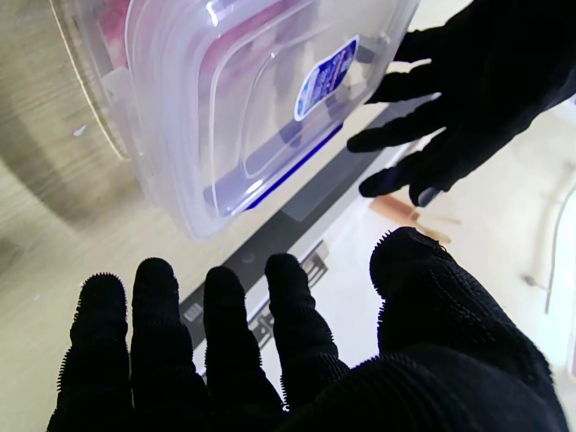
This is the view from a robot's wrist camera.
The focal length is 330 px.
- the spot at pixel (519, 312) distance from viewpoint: 0.561 m.
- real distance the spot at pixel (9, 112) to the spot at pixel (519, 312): 0.688 m.
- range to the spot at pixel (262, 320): 0.491 m.
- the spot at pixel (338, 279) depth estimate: 0.543 m.
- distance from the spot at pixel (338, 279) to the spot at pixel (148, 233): 0.344 m.
